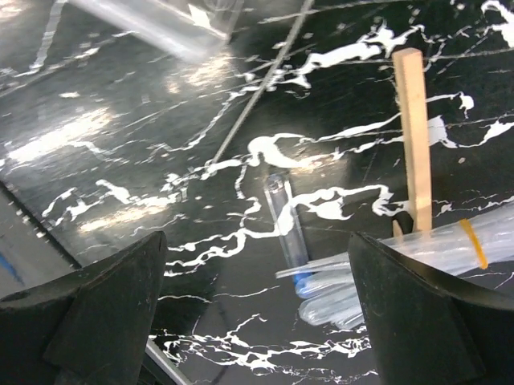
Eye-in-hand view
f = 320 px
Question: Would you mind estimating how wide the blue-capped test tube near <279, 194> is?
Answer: I'd put it at 0.6 in.

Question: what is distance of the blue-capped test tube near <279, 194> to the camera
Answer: Around 7.0 in.

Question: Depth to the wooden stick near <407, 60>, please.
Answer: Somewhere near 4.7 in.

